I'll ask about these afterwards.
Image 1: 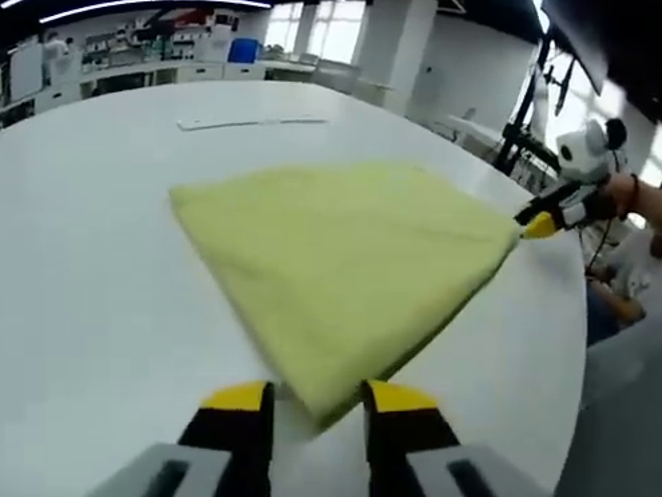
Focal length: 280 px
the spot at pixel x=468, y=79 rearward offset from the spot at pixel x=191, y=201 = 3.7m
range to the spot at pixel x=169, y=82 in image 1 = 1.8m
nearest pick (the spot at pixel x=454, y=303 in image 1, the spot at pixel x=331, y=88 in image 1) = the spot at pixel x=454, y=303 in image 1
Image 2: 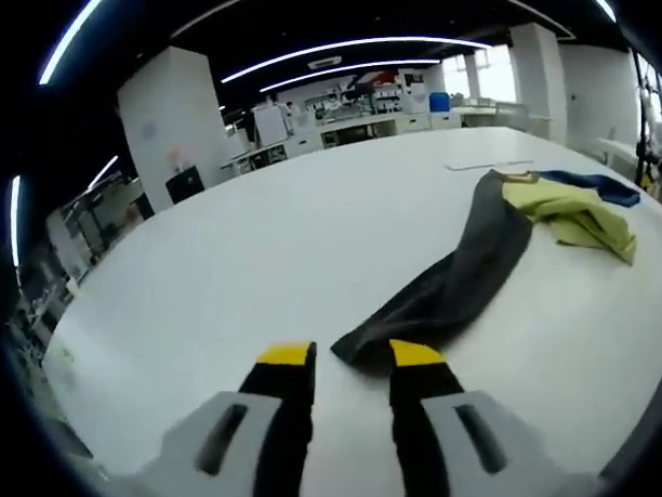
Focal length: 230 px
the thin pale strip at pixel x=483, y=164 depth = 0.5m
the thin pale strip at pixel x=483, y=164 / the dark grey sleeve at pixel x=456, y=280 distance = 0.4m
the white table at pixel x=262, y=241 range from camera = 0.4m
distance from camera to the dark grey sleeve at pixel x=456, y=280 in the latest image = 0.2m
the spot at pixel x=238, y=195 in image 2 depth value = 0.7m
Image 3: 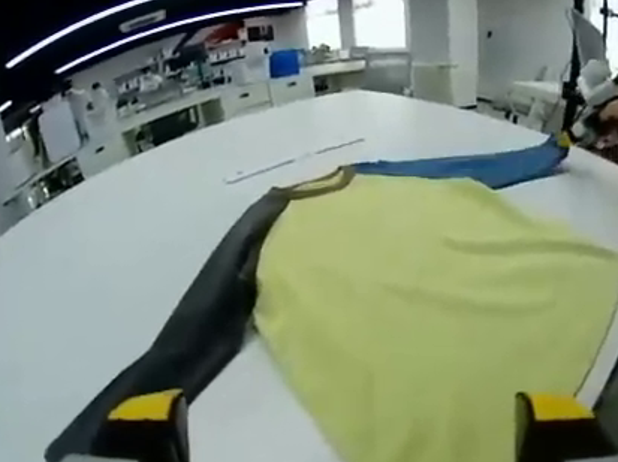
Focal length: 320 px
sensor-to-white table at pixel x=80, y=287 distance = 0.4m
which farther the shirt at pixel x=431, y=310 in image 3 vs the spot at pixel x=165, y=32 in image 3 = the spot at pixel x=165, y=32 in image 3
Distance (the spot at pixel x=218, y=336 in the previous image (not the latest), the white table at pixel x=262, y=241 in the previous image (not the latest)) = 0.2m
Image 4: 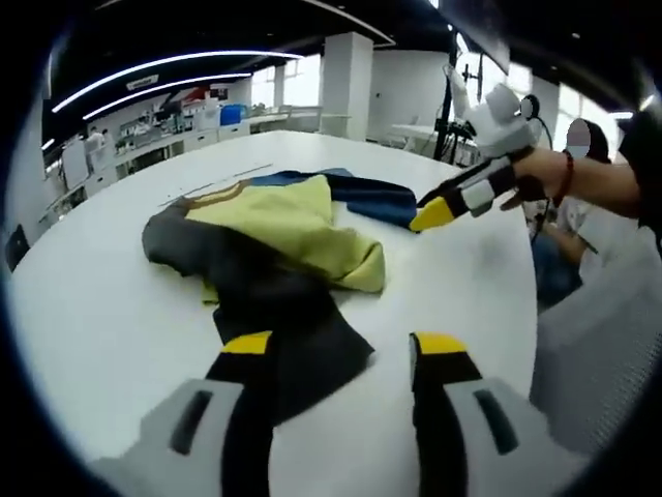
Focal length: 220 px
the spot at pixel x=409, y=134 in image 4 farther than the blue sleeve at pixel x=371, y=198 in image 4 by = 1.7m
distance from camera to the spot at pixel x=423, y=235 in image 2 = 0.3m
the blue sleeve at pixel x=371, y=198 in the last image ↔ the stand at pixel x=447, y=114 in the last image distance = 0.7m
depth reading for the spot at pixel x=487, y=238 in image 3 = 0.3m
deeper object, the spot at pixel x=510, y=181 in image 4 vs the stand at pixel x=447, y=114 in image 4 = the stand at pixel x=447, y=114 in image 4
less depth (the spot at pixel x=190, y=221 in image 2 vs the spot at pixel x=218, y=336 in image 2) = the spot at pixel x=218, y=336 in image 2
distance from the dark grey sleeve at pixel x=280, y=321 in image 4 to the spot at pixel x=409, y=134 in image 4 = 2.3m
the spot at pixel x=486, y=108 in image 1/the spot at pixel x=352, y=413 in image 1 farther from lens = the spot at pixel x=486, y=108 in image 1
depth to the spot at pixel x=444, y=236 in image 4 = 0.3m
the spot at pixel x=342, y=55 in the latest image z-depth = 3.2m
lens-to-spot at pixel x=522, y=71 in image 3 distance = 3.6m
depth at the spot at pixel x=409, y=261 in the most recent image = 0.2m
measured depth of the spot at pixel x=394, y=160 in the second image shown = 0.6m
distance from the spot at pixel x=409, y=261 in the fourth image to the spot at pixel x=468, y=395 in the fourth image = 0.2m
